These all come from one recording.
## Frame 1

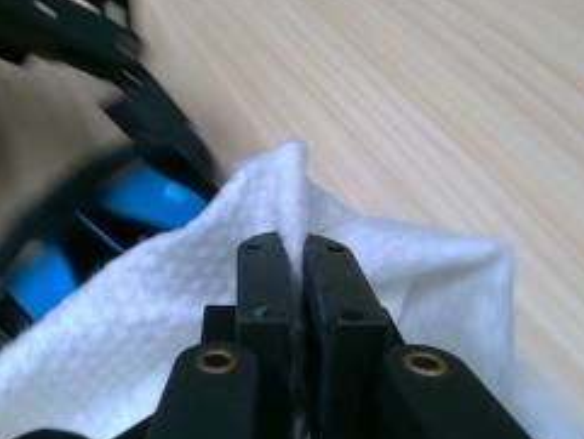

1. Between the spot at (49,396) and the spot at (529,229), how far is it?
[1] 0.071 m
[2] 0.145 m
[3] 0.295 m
[2] 0.145 m
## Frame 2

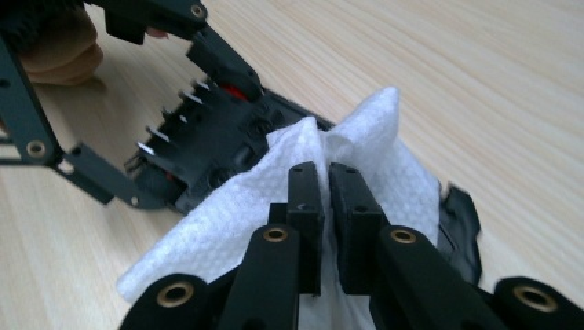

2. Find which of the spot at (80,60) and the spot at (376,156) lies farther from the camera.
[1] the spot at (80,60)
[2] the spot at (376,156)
[1] the spot at (80,60)
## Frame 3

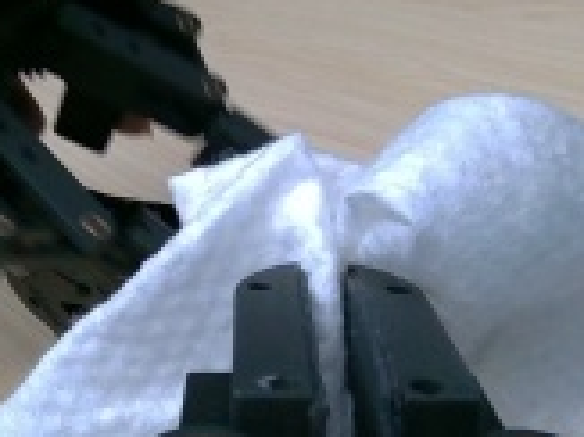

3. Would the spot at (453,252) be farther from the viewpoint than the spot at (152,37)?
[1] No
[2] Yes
[1] No
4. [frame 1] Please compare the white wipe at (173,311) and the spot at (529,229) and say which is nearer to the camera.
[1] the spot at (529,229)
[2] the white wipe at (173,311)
[2] the white wipe at (173,311)
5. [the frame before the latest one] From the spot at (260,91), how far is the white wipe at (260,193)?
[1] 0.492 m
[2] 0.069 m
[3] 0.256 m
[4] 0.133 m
[2] 0.069 m
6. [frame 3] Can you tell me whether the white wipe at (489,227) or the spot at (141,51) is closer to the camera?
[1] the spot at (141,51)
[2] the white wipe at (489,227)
[2] the white wipe at (489,227)
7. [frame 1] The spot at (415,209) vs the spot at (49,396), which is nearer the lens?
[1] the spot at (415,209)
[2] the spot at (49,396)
[2] the spot at (49,396)
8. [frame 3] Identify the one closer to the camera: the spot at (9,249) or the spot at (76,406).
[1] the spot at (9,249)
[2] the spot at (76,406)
[2] the spot at (76,406)
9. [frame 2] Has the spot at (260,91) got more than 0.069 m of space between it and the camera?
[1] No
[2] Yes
[2] Yes
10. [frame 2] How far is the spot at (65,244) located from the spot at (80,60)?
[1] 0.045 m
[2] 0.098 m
[2] 0.098 m
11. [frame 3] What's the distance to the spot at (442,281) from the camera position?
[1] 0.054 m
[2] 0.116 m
[2] 0.116 m
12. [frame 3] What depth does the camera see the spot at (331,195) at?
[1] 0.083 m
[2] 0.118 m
[2] 0.118 m
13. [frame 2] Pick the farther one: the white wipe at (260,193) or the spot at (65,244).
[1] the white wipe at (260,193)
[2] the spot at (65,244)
[2] the spot at (65,244)
